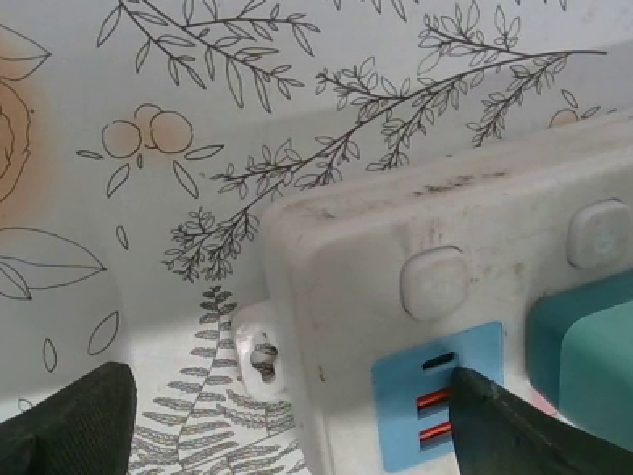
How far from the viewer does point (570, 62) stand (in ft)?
0.55

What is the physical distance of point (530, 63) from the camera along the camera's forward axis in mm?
164

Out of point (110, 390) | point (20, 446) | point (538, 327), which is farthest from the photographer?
point (538, 327)

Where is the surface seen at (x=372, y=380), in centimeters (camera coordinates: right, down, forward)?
(1.2, 3.2, 14.0)

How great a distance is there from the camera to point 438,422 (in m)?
0.15

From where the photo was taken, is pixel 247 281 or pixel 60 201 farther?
pixel 247 281

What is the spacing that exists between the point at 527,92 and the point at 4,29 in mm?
121

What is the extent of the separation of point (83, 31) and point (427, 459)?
0.12 metres

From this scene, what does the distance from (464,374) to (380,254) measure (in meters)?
0.03

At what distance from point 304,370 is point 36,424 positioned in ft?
0.18

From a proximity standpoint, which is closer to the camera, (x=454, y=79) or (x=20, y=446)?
(x=20, y=446)

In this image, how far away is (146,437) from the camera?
0.16 m

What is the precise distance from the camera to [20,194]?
131mm

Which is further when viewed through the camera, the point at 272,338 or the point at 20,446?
the point at 272,338

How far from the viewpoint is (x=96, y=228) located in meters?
0.14

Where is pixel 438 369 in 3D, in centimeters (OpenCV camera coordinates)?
(2.8, 3.1, 14.5)

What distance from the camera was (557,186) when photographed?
140 millimetres

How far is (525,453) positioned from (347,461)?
5.9cm

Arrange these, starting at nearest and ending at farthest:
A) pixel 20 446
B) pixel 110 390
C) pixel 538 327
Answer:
pixel 20 446 < pixel 110 390 < pixel 538 327

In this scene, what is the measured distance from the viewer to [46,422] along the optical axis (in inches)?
3.92

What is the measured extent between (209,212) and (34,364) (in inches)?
2.15

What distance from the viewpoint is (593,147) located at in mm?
150

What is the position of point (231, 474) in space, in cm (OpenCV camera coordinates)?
(-2.4, 6.7, 17.3)
